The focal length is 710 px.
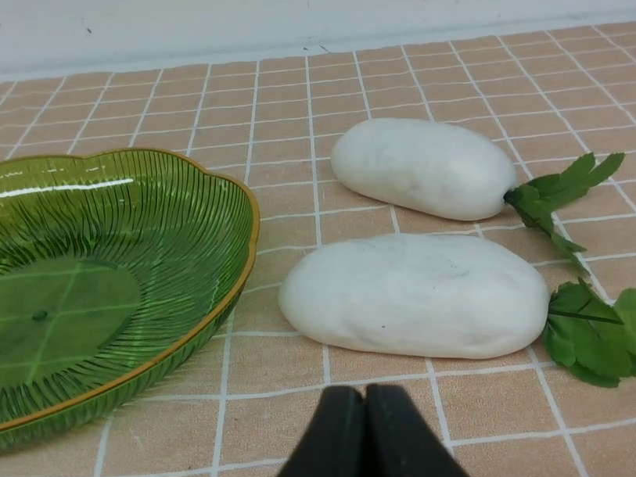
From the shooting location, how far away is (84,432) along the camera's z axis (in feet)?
1.05

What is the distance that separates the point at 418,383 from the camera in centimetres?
32.4

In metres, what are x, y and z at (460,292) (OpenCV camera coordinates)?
(0.064, 0.025, 0.318)

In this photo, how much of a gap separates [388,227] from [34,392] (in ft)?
0.71

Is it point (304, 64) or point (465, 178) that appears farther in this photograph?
point (304, 64)

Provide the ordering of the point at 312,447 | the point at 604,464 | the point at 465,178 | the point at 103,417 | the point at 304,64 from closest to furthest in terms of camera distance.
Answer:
the point at 312,447 → the point at 604,464 → the point at 103,417 → the point at 465,178 → the point at 304,64

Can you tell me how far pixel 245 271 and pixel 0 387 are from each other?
0.13 meters

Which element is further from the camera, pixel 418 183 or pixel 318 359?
pixel 418 183

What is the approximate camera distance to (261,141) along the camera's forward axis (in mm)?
550

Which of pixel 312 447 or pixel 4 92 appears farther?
pixel 4 92

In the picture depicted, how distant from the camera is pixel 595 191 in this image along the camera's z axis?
446 mm

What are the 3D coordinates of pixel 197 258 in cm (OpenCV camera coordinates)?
(-6.9, 1.1, 40.8)

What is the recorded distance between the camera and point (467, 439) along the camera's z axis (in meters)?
0.29

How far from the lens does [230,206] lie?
40.8cm

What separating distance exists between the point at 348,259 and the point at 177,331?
0.314 ft

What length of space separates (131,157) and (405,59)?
12.74 inches

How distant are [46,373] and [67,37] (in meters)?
0.47

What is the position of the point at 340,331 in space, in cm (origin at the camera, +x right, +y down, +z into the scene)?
(1.1, 4.4, 33.5)

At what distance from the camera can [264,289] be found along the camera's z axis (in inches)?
15.57

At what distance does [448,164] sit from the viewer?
0.41 metres

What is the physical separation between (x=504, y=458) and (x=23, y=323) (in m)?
0.26

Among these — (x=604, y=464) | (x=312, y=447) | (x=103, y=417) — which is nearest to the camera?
(x=312, y=447)

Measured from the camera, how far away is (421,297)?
321 millimetres
